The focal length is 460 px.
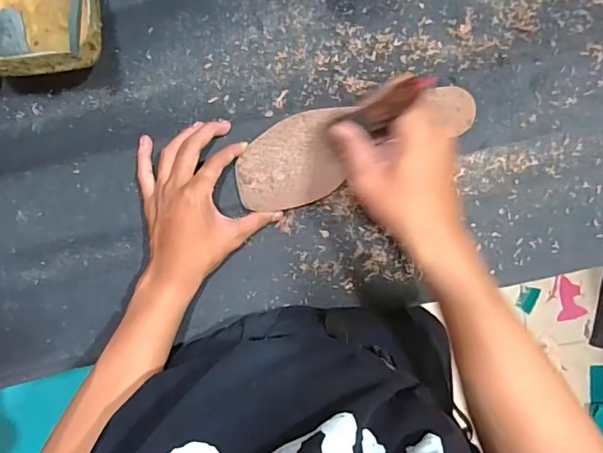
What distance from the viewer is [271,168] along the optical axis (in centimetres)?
47.3

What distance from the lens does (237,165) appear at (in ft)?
1.548

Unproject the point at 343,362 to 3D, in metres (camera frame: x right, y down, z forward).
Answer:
(0.030, 0.103, 0.352)

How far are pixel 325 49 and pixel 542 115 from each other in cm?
23.3

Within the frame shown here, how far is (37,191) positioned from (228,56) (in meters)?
0.249

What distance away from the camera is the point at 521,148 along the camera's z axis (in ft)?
1.698

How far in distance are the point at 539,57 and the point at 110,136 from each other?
0.452 meters

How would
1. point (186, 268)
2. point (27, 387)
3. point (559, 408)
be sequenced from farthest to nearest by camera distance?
point (27, 387) > point (186, 268) > point (559, 408)

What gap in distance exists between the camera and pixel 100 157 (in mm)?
470

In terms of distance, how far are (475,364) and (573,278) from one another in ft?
4.244

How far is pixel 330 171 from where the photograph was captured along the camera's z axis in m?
0.480

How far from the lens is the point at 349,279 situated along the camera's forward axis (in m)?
0.495

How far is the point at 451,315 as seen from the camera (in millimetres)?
371

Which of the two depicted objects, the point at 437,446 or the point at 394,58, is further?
the point at 394,58

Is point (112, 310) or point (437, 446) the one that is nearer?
point (437, 446)

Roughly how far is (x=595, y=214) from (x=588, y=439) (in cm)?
26.6

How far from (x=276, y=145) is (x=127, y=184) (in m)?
0.160

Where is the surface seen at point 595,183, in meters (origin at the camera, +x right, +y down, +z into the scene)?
(0.300, -0.043, 0.523)

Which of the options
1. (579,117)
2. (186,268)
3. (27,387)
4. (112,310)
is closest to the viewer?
(186,268)

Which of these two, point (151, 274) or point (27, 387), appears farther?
point (27, 387)

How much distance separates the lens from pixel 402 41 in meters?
0.519

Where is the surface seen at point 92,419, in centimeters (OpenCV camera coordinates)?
(-16.8, 15.5, 34.7)

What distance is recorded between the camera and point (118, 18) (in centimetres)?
46.8
